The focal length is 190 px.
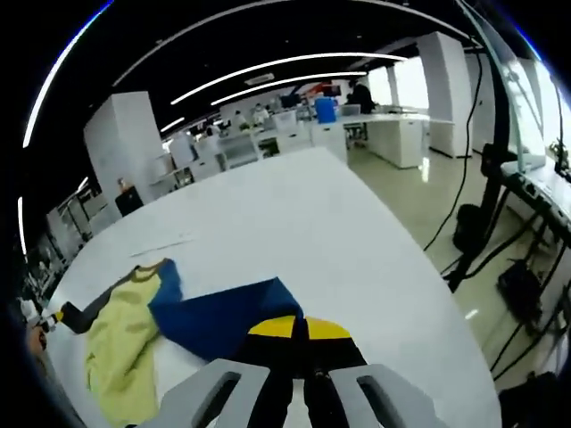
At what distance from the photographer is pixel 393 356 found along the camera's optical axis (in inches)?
5.40

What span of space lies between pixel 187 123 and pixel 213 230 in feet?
21.592

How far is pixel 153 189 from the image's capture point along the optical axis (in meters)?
2.330

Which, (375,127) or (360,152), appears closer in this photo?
(375,127)

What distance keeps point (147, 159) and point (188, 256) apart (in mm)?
3116

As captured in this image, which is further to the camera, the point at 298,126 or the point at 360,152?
the point at 360,152

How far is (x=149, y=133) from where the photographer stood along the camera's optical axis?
2220 millimetres

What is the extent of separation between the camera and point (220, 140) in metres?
1.952

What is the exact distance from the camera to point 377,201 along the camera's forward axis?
14.35 inches

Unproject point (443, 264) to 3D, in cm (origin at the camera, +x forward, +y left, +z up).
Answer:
(101.8, -103.6, -24.4)

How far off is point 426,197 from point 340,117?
5.830 feet

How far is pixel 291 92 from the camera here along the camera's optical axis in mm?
5093

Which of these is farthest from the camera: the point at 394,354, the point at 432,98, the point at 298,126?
the point at 432,98

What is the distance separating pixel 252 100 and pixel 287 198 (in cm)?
652.0

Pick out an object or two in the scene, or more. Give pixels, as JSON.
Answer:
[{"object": "dark grey sleeve", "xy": [85, 314]}, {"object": "stand", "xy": [495, 178]}, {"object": "blue sleeve", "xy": [222, 317]}]

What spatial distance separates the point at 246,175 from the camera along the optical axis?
29.52 inches

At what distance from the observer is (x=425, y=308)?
0.165 metres

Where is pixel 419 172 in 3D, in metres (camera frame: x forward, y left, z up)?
(2.190, -1.756, 0.814)
